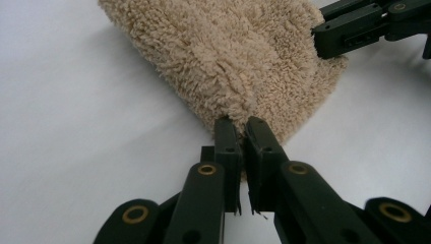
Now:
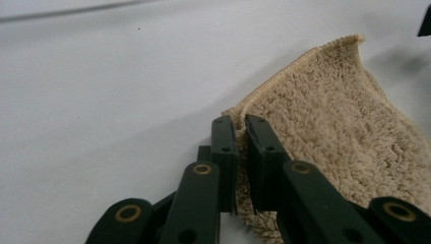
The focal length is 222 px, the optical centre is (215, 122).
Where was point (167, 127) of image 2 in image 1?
[53, 34]
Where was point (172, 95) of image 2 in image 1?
[59, 8]
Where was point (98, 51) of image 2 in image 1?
out of view
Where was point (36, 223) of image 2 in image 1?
out of view
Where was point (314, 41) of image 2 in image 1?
out of view
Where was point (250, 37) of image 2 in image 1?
out of view
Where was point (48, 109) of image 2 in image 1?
out of view
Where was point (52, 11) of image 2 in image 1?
out of view
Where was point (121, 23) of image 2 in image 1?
out of view
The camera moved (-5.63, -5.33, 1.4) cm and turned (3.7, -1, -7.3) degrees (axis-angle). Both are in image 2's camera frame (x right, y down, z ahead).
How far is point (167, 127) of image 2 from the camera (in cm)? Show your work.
Same point in image 1: (53, 34)
Lens distortion: small
Without the rotation = (53, 34) rotated by (-3.7, 1, 7.3) degrees = (74, 32)
Parallax in y = 32 - 127 = -95 px
Pixels from centre = 32 - 122 = -90 px
Depth = (focal length * move down - pixels from centre * move ahead) / parallax = (222 * (-5.33) - (-90) * 1.4) / (-95) = (-1183.26 - (-126)) / (-95) = -1057.26 / (-95) = 11.1 cm
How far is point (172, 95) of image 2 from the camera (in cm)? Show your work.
Same point in image 1: (59, 8)
Lens distortion: small
Without the rotation = (59, 8) rotated by (-3.7, 1, 7.3) degrees = (84, 9)
Parallax in x = 84 - 172 = -88 px
Pixels from centre = 84 - 215 = -131 px
Depth = (focal length * move right - pixels from centre * move ahead) / parallax = (222 * (-5.63) - (-131) * 1.4) / (-88) = (-1249.86 - (-183.4)) / (-88) = -1066.46 / (-88) = 12.1 cm
